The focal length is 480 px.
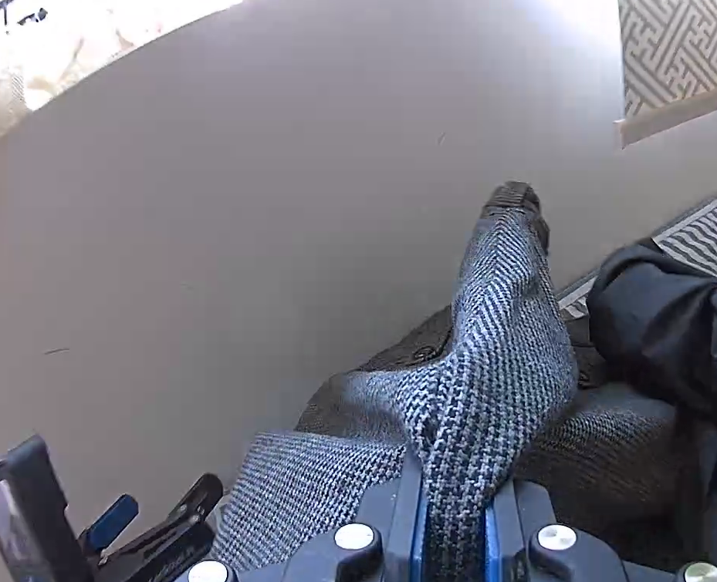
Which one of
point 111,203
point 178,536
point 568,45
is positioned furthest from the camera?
point 568,45

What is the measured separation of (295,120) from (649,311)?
287 mm

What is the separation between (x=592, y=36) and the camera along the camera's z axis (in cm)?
36.9

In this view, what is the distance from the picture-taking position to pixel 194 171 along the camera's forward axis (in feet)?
1.142

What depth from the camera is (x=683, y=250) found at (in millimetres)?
493

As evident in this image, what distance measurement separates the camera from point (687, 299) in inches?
7.53

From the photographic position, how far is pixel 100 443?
0.400 meters

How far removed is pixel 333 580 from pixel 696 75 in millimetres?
597

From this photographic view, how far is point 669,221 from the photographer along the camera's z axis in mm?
557

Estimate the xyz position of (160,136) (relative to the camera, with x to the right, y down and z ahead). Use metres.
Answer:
(-0.153, -0.116, 0.328)

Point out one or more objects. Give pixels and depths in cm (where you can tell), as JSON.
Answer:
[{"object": "grey pants", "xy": [499, 374]}, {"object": "pale wall", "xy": [268, 158], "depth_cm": 36.5}]

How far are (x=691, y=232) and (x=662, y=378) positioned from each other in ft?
1.474

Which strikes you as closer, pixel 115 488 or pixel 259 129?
pixel 259 129

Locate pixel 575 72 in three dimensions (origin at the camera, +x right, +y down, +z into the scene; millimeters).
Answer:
(199, -218, 396)

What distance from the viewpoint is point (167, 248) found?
0.364 m

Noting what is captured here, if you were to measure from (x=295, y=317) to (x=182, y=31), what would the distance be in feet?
0.857

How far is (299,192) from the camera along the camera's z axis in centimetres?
38.6

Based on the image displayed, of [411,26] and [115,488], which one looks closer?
[411,26]
